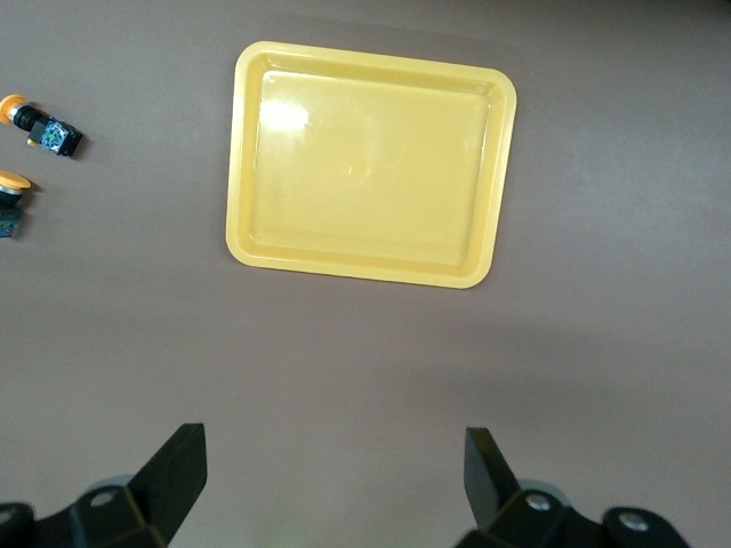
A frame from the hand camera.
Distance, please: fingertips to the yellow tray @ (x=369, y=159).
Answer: about 446mm
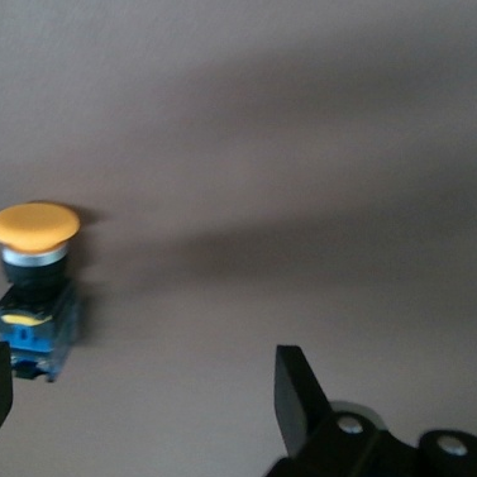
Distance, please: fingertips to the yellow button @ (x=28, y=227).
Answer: about 84mm
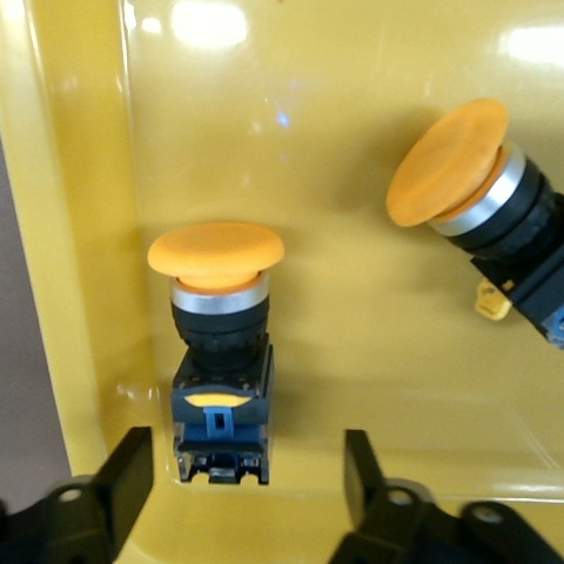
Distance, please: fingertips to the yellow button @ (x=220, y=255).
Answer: about 80mm
